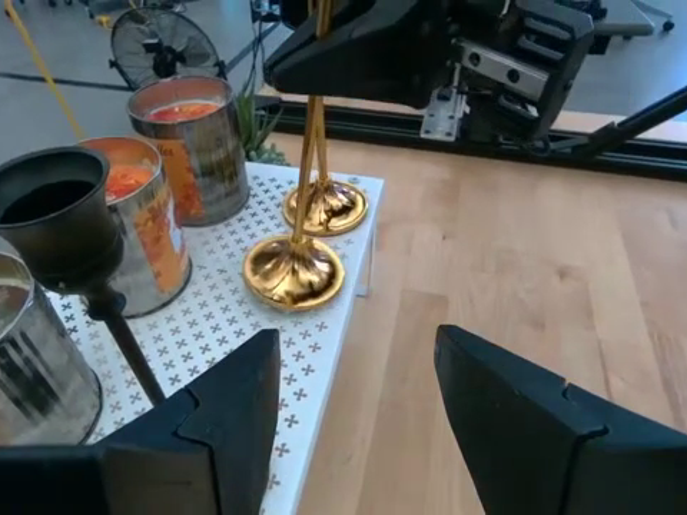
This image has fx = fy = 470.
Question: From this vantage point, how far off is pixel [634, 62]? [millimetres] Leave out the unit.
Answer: 2573

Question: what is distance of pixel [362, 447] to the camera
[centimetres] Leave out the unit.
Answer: 36.6

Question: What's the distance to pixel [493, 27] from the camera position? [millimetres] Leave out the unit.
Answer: 209

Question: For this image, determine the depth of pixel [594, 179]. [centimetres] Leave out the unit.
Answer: 63.9

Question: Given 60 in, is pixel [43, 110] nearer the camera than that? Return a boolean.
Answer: false

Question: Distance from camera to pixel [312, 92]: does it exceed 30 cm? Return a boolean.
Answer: false

